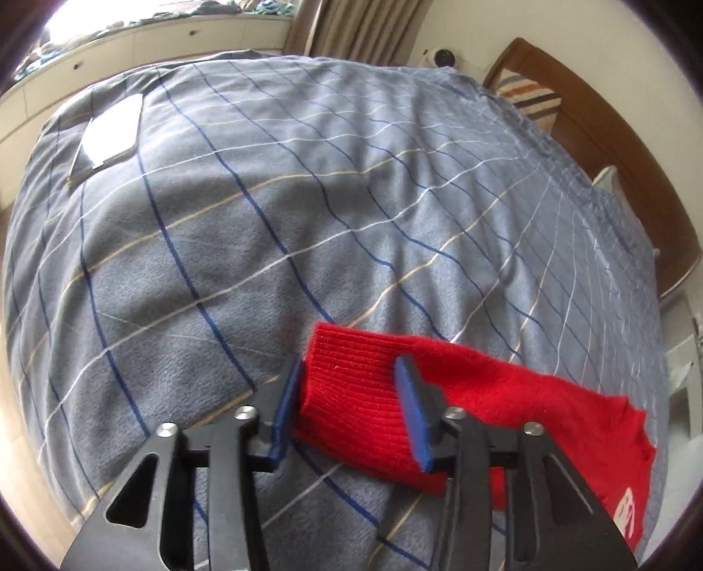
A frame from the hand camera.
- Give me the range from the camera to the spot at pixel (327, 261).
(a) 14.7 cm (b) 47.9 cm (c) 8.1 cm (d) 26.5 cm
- a
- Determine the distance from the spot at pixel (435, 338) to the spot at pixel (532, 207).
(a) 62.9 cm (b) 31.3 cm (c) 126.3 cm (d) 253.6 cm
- b
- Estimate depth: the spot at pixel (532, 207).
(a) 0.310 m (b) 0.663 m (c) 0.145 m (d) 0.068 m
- a
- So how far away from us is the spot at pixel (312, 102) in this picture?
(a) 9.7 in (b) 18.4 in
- a
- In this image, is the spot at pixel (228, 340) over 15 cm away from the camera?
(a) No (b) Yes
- a
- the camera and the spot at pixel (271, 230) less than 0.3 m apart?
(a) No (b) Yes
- b
